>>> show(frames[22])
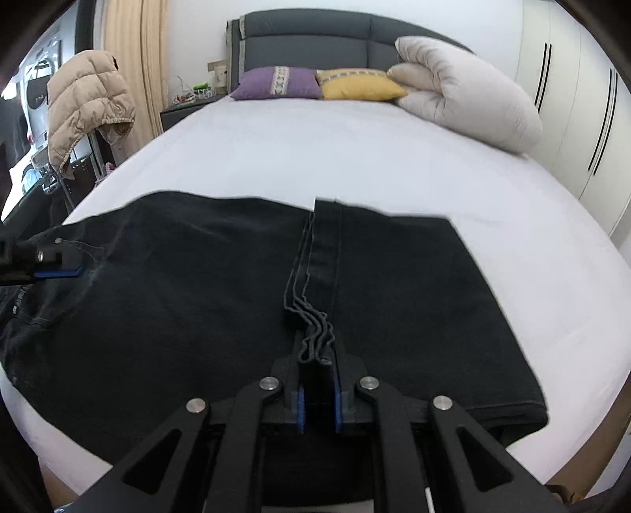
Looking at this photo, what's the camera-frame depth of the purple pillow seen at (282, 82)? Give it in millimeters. About 834 millimetres
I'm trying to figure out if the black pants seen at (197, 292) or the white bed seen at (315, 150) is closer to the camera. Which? The black pants
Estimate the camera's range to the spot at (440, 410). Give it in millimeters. About 64 millimetres
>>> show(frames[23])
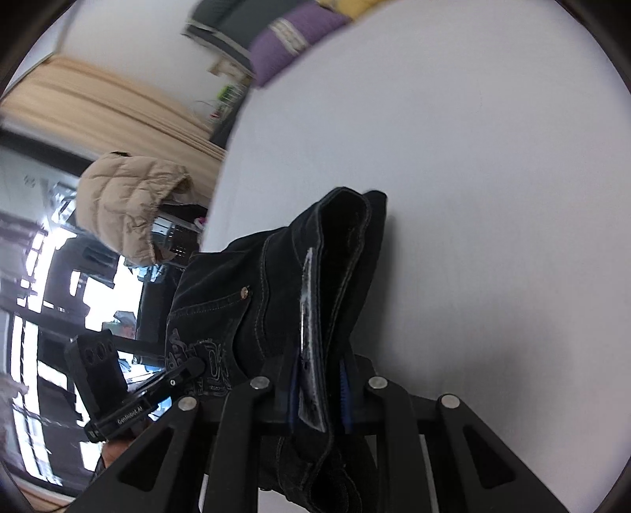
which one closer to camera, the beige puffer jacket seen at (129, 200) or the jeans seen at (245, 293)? The jeans
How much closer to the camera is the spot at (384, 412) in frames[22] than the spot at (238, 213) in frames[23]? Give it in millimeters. 350 millimetres
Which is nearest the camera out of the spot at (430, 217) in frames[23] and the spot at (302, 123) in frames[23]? The spot at (430, 217) in frames[23]
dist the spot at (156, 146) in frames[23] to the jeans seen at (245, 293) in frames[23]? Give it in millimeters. About 1424 millimetres
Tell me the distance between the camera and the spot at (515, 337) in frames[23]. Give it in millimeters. About 109 millimetres
